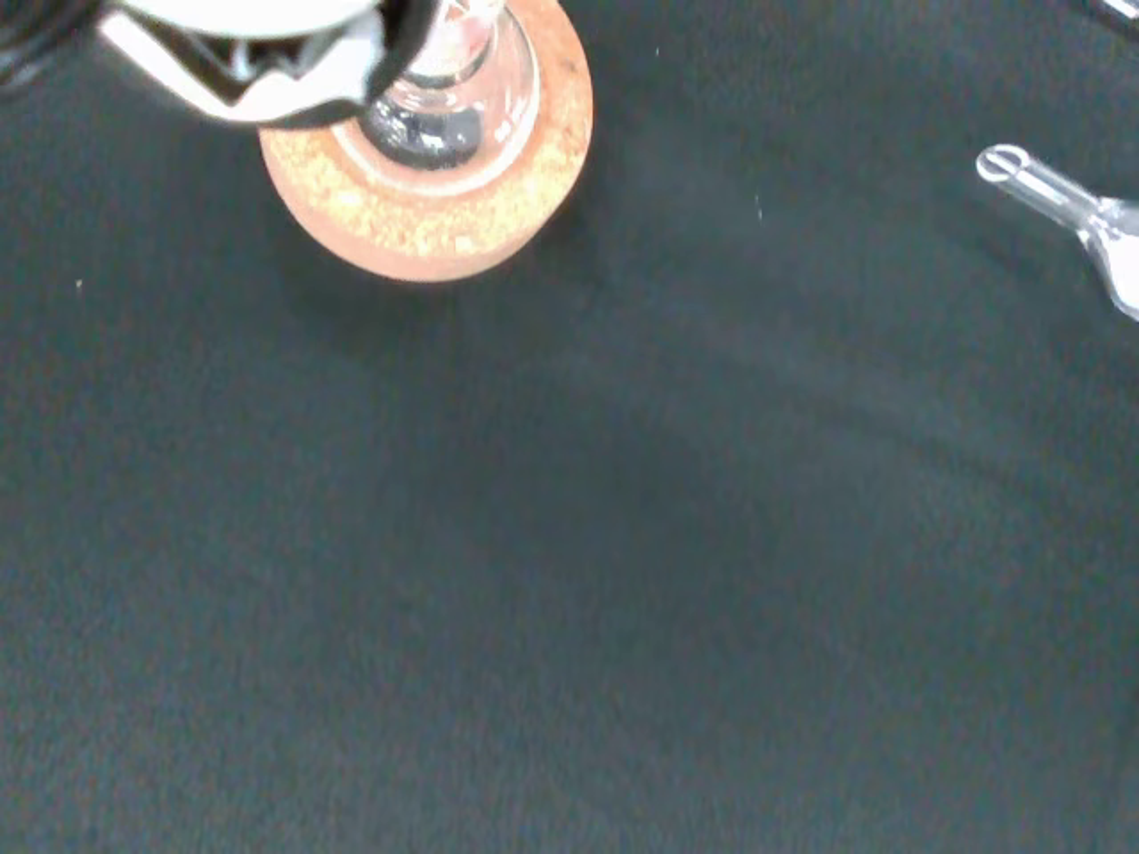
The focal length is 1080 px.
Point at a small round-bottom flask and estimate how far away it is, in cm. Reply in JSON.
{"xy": [429, 187], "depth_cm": 25.4}
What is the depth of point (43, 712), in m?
0.25
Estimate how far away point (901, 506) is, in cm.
30.8
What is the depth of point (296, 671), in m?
0.27
